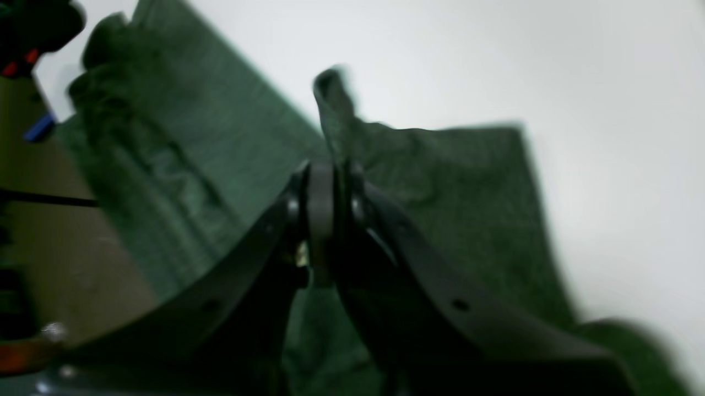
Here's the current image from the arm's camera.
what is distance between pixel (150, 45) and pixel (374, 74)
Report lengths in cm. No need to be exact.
21 cm
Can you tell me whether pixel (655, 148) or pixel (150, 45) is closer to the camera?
pixel (655, 148)
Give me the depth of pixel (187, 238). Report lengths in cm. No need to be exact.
22 cm
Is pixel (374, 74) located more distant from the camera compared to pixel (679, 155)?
yes
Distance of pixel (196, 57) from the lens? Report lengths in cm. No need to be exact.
23 cm
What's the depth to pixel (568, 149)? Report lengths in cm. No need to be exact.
14 cm
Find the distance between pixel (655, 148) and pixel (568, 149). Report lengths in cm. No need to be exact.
3 cm
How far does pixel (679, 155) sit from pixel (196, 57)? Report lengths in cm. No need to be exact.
29 cm
